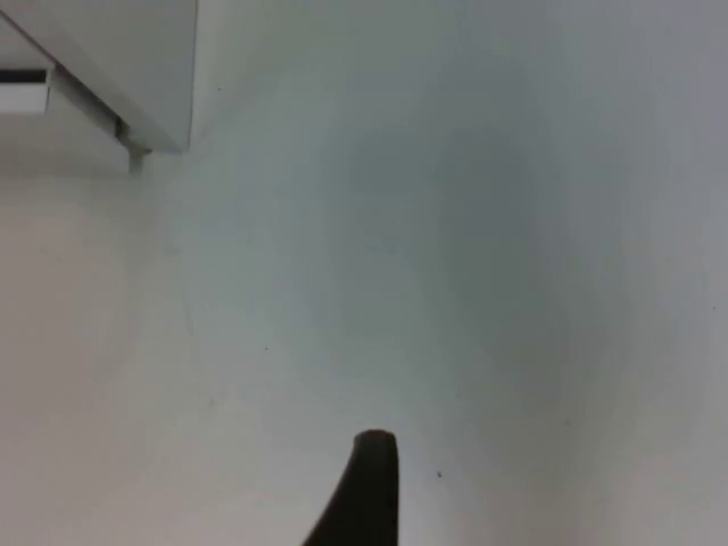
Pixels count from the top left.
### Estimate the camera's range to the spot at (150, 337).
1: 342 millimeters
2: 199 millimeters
1

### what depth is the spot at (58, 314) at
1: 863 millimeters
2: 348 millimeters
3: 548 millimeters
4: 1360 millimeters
2

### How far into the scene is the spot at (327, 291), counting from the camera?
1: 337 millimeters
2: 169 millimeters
1

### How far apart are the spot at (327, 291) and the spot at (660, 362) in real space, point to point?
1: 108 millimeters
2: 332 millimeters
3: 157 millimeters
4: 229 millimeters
3

